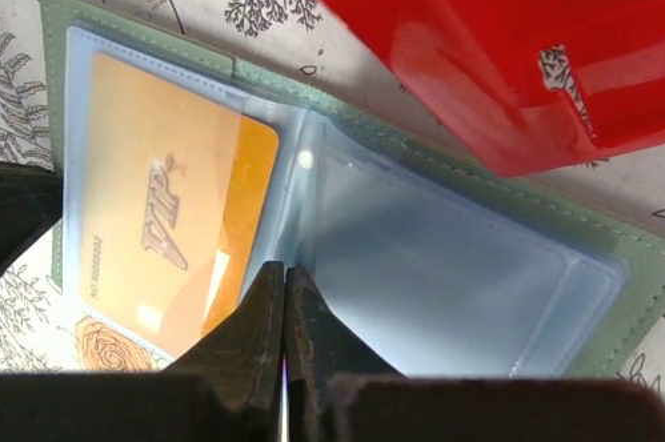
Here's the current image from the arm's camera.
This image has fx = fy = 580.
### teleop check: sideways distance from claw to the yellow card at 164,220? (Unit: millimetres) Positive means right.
-34

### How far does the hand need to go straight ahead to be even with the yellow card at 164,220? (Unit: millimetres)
19

